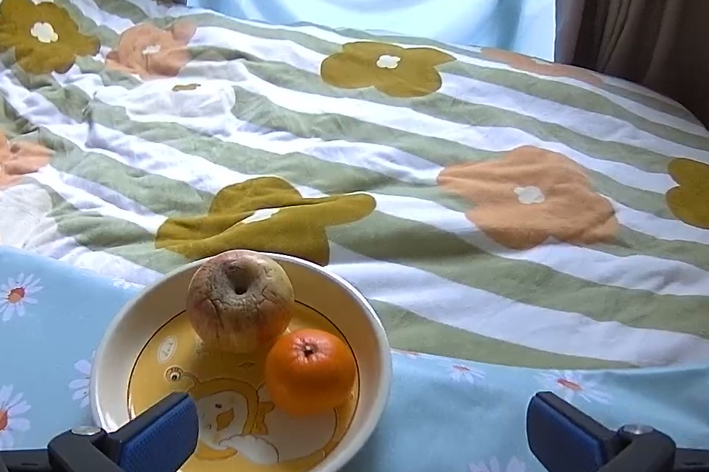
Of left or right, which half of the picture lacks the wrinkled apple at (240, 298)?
right
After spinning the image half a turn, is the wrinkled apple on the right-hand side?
yes
